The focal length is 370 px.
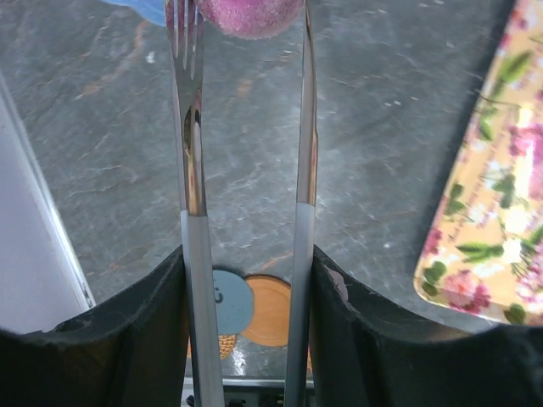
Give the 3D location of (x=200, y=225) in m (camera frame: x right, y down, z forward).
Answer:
(-0.023, 0.007, 0.118)

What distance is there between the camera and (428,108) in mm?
308

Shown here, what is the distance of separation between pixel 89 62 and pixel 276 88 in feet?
0.637

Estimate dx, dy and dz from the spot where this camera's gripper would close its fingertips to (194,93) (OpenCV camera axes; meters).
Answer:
(-0.017, -0.056, -0.026)

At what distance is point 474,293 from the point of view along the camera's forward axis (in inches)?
13.78

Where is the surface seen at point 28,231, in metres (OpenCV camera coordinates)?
(-0.332, 0.039, 0.481)

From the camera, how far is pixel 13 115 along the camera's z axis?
41.3 cm

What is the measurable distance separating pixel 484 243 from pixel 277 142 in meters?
0.206

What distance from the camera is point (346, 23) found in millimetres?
300

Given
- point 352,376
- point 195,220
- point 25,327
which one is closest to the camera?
point 352,376

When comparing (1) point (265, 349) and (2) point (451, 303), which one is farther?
(1) point (265, 349)

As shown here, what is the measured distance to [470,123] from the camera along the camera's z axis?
0.955ft

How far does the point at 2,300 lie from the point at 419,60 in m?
0.528

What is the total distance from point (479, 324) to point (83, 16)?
1.595 feet

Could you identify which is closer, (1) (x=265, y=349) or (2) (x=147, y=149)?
(2) (x=147, y=149)

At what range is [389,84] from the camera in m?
0.309

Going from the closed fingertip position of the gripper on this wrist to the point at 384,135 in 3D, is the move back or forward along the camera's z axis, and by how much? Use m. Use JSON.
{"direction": "forward", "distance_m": 0.174}

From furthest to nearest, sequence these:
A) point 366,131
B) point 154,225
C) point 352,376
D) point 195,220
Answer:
point 154,225 > point 366,131 > point 195,220 > point 352,376

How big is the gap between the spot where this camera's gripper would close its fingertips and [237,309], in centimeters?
28.3

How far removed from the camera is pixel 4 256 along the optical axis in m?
0.445

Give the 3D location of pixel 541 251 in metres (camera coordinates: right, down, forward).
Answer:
(0.230, 0.041, 0.322)

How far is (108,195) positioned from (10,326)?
21.9 cm

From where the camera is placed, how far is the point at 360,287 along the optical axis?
0.099m

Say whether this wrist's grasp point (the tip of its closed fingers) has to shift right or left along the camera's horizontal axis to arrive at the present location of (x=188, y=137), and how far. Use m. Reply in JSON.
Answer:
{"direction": "left", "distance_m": 0.018}

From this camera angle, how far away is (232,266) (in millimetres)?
404

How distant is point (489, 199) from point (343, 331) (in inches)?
11.50

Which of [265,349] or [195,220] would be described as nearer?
[195,220]
